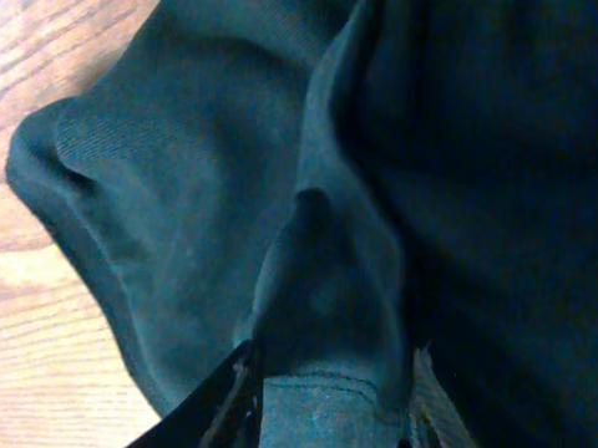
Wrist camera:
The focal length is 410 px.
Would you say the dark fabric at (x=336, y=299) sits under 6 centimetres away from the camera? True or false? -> False.
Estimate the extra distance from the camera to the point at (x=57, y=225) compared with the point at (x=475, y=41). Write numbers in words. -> Six centimetres.
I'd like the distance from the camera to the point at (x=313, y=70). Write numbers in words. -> Nine centimetres.
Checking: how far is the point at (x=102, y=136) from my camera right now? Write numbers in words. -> Eleven centimetres.
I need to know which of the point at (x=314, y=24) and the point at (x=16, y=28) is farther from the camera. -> The point at (x=16, y=28).
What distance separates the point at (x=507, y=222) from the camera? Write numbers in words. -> Eight centimetres.
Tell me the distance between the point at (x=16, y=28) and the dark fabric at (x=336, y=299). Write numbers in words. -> Fifteen centimetres.
